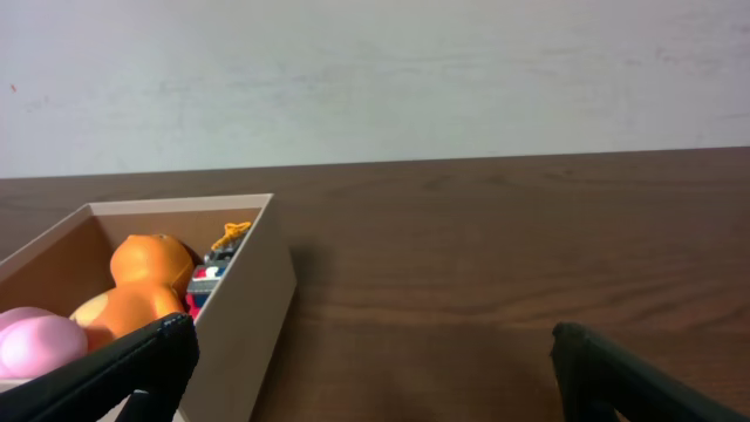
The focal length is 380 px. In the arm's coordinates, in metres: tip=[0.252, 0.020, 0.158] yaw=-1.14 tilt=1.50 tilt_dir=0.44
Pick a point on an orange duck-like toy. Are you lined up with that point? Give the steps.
Orange duck-like toy: at (152, 261)
Going straight down, the gripper lands: below the picture
Offset right in the picture ≈ -0.200 m
Offset up in the picture ≈ 0.191 m
Picture right, in the arm's axes = (cos(yaw), sin(yaw)) = (cos(-1.14), sin(-1.14)) = (0.418, -0.909)
Picture up, in the arm's axes = (-sin(yaw), cos(yaw)) = (0.909, 0.418)
Move = offset right × picture right + offset up × picture up = -0.200 × (0.418, -0.909) + 0.191 × (0.909, 0.418) = (0.090, 0.262) m
Goal = tip + move = (0.252, 0.020) + (0.090, 0.262) = (0.342, 0.282) m
Length of the move = √(0.090² + 0.262²) = 0.277 m
Lined up (within 0.02 m)? 0.277 ≥ 0.02, so no
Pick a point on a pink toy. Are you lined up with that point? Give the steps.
Pink toy: at (42, 339)
Going straight down, the gripper lands: below the picture
Offset right in the picture ≈ -0.205 m
Offset up in the picture ≈ 0.090 m
Picture right, in the arm's axes = (cos(yaw), sin(yaw)) = (cos(-1.14), sin(-1.14)) = (0.418, -0.909)
Picture up, in the arm's axes = (-sin(yaw), cos(yaw)) = (0.909, 0.418)
Move = offset right × picture right + offset up × picture up = -0.205 × (0.418, -0.909) + 0.090 × (0.909, 0.418) = (-0.004, 0.224) m
Goal = tip + move = (0.252, 0.020) + (-0.004, 0.224) = (0.248, 0.244) m
Length of the move = √((-0.004)² + 0.224²) = 0.224 m
Lined up (within 0.02 m)? 0.224 ≥ 0.02, so no
